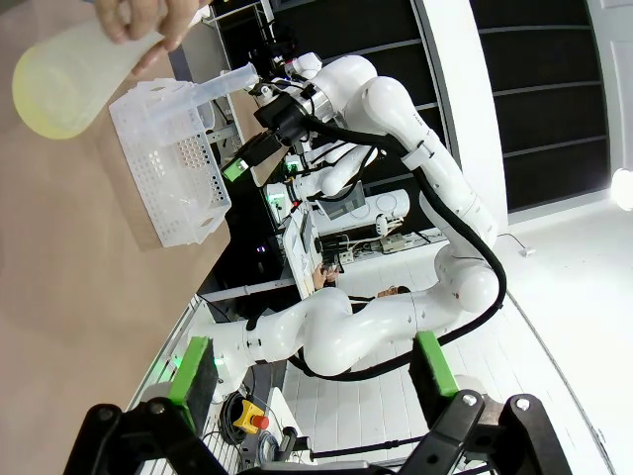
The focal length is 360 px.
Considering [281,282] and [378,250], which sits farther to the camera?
[378,250]

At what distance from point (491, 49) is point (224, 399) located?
4.61 meters

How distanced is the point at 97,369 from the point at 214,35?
185.92 inches

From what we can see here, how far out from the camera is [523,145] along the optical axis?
4.19 meters

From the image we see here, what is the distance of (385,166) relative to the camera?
14.878 ft

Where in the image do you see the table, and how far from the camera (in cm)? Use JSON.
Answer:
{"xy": [80, 317], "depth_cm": 36.1}

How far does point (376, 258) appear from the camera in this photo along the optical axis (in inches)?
187.12

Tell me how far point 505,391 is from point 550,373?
1.453 ft

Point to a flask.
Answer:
[92, 54]

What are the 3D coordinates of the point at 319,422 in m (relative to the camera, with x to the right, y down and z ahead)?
(0.041, 1.581, 2.916)

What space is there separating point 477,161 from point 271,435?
425.0 cm

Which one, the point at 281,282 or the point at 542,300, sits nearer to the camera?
the point at 281,282

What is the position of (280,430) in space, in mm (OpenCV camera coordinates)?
(-114, 613, 1063)

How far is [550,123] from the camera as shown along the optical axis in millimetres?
3999

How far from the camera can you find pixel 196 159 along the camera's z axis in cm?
71.8

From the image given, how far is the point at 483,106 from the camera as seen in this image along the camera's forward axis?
387.7 cm

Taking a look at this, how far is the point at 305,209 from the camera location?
2.55 metres

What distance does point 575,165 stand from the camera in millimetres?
4260

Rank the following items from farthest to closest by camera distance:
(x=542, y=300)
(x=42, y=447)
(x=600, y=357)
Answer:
1. (x=542, y=300)
2. (x=600, y=357)
3. (x=42, y=447)

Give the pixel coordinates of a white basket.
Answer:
(170, 171)
